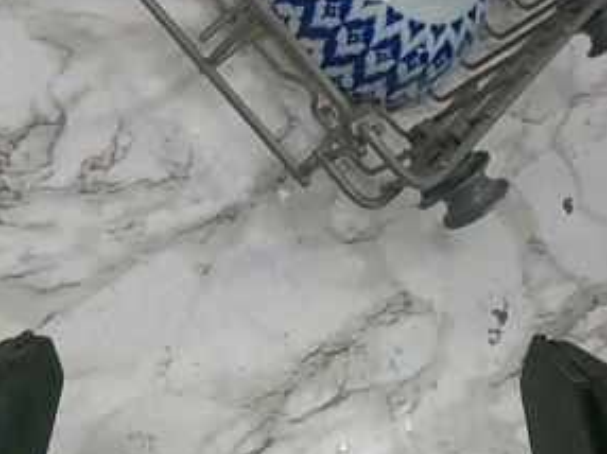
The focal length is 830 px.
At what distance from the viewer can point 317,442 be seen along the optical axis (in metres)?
0.369

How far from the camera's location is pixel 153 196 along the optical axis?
355mm

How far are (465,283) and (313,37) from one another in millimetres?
145

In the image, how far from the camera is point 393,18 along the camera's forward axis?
1.163ft

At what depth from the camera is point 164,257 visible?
35.3cm

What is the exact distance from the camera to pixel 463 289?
1.365 ft

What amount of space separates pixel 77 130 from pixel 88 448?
0.128 metres

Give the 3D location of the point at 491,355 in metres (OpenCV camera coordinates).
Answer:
(0.095, 0.065, 0.417)

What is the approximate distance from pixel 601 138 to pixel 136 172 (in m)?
0.272

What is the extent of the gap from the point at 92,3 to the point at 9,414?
0.262 meters

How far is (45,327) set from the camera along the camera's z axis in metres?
0.327

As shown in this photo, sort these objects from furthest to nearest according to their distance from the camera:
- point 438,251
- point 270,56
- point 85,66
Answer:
point 438,251 > point 270,56 > point 85,66

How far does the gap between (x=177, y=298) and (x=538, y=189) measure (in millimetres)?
210

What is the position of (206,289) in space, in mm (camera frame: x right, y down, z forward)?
(-41, 27, 358)

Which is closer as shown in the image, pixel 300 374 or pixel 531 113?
pixel 300 374

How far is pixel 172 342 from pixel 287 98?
4.92 inches

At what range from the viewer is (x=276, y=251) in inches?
14.78

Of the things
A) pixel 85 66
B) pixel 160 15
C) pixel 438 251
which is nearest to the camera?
pixel 160 15

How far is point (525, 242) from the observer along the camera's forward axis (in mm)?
438

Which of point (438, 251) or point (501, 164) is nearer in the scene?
point (438, 251)

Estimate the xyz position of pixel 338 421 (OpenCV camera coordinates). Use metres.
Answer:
(0.016, 0.088, 0.375)

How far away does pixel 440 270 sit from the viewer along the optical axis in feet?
1.352

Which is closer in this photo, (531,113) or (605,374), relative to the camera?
(605,374)
